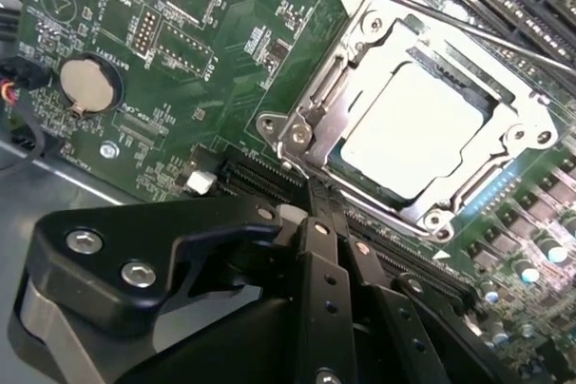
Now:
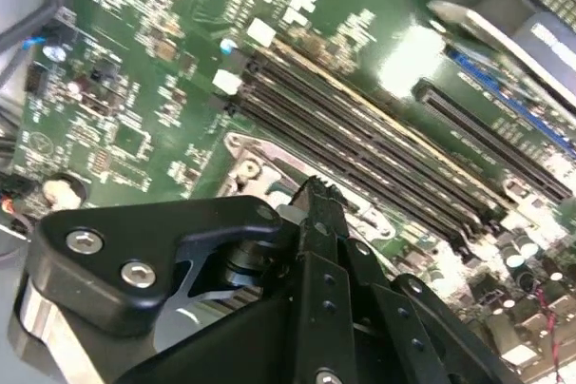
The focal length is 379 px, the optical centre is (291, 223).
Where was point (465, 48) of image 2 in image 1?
out of view
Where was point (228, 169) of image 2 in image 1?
[334, 37]
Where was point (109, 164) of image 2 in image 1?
[158, 36]
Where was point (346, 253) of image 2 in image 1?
on the gripper
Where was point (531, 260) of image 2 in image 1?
out of view
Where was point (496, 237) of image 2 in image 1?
out of view
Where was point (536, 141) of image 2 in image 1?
out of view
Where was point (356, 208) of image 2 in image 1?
[511, 97]
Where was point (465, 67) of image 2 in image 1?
out of view
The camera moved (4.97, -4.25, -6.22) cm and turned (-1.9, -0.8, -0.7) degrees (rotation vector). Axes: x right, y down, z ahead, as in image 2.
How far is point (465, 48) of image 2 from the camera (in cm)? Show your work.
Match in image 1: out of view, so can't triangulate
Estimated depth: about 11.7 cm
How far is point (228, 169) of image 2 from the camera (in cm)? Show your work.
Match in image 1: (334, 37)
Lens distortion: small
Without the rotation = (334, 37) rotated by (1.9, 0.8, 0.7) degrees = (343, 21)
Disparity in y = 21 - 169 = -148 px
Pixels from centre = 21 - 223 = -202 px
Depth = (focal length * move down - pixels from centre * move ahead) / disparity = (379 * (-4.25) - (-202) * (-6.22)) / (-148) = (-1610.75 - 1256.44) / (-148) = -2867.19 / (-148) = 19.4 cm
